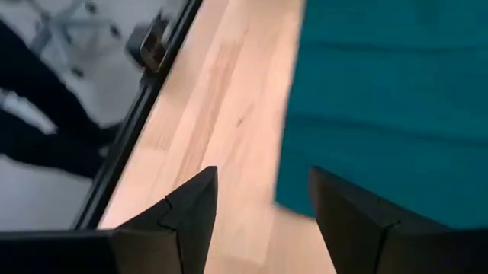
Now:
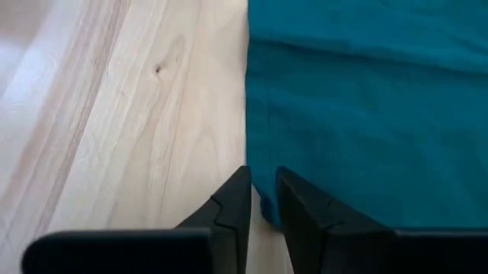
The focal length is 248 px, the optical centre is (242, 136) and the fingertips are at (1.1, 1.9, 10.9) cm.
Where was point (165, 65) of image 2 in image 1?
[242, 121]
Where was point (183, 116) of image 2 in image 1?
[248, 153]
